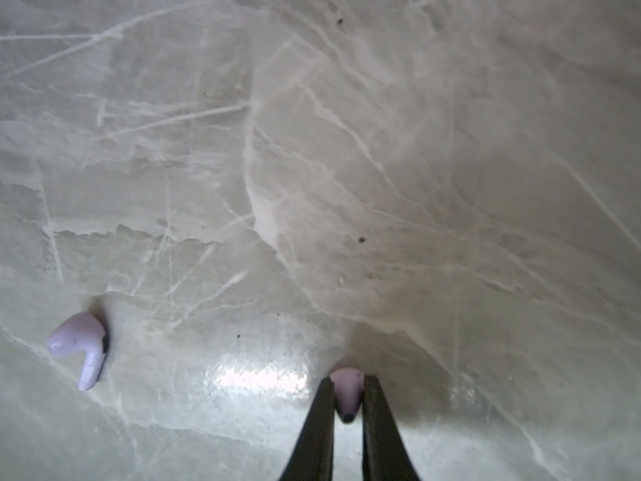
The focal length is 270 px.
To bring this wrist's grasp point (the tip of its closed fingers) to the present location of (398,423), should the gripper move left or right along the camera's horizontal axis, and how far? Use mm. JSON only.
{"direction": "right", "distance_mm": 22}

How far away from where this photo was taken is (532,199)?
8.8cm

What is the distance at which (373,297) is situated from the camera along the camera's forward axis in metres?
0.102

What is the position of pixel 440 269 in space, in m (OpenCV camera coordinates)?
(0.045, 0.010, 0.096)

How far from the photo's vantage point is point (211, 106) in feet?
0.361

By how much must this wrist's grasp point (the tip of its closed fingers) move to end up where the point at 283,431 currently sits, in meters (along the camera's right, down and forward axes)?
(-0.024, 0.023, 0.019)

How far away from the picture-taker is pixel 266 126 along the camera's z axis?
0.348 feet

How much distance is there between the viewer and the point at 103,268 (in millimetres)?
126

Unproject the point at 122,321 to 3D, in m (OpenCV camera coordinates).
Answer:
(-0.085, 0.033, 0.126)

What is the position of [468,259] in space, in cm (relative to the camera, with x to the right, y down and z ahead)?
(5.4, 0.7, 9.4)

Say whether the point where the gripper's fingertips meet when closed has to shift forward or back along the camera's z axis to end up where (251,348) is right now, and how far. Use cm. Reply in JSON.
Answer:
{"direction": "forward", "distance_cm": 1.9}

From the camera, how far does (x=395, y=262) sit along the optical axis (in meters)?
0.099

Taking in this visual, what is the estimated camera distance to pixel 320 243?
105 millimetres

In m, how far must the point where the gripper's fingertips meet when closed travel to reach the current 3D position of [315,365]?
0.018

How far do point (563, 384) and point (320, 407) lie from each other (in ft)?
0.289

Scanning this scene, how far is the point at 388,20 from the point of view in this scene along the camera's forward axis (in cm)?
9.4

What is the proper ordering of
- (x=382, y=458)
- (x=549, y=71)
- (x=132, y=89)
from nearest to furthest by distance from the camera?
(x=382, y=458)
(x=549, y=71)
(x=132, y=89)

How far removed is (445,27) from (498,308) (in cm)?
9.5

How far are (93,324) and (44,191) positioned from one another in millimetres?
59

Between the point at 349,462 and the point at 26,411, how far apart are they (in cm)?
15.4

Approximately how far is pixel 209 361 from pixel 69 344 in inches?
2.09

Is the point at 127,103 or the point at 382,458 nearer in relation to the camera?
the point at 382,458

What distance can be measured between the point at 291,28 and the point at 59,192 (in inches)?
4.66

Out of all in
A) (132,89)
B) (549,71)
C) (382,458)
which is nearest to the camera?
(382,458)

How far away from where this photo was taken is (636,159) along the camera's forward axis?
8.1 centimetres

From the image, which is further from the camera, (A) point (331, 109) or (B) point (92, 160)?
(B) point (92, 160)

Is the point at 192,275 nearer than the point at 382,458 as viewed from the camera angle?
No
